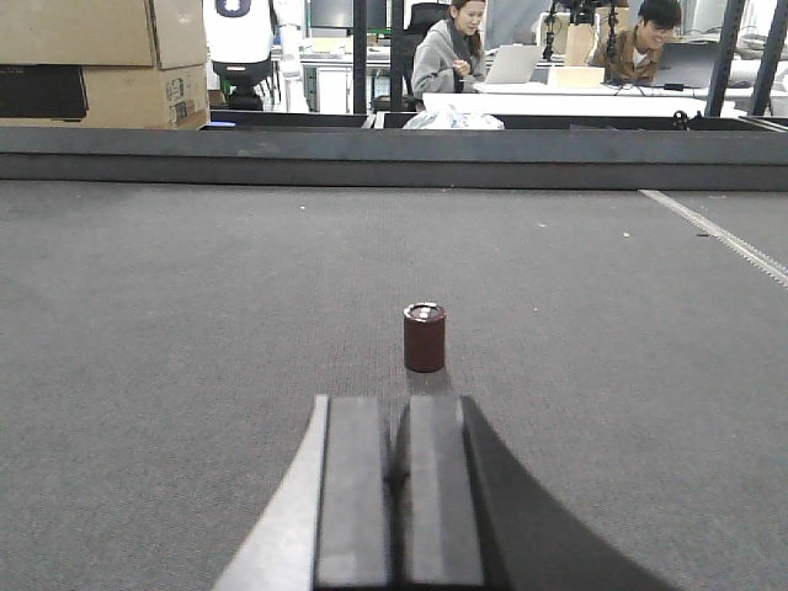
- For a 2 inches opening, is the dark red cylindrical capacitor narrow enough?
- Yes.
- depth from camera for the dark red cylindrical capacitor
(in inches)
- 16.4 inches.
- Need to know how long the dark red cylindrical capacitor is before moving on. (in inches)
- 1.9 inches.
